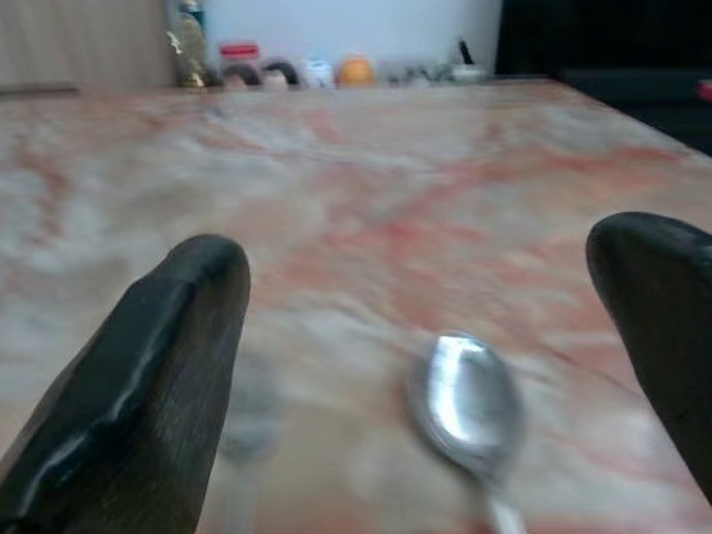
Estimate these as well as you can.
the spoon @ (471,399) depth from viewpoint:
21.4 cm
depth of the point at (579,426):
20.9 cm
nearest to cam (the point at (320,417)|the point at (35,350)):
the point at (320,417)
camera-to-point at (696,331) distance:
7.4 cm
camera range to the point at (494,332):
26.3 cm
distance from camera to the point at (330,443):
20.2 cm
